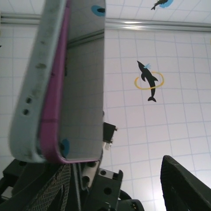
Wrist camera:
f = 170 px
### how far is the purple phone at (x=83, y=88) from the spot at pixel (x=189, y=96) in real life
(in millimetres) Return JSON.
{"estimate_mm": 766}

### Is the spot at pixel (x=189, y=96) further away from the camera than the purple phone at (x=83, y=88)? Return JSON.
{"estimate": true}

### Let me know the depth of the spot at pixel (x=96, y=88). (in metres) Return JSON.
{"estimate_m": 0.082}

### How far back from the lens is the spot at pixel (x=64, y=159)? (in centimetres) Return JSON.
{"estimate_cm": 7.5}

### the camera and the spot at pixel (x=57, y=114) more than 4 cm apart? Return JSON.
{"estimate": true}

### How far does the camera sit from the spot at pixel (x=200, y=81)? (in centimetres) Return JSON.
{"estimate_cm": 76.4}

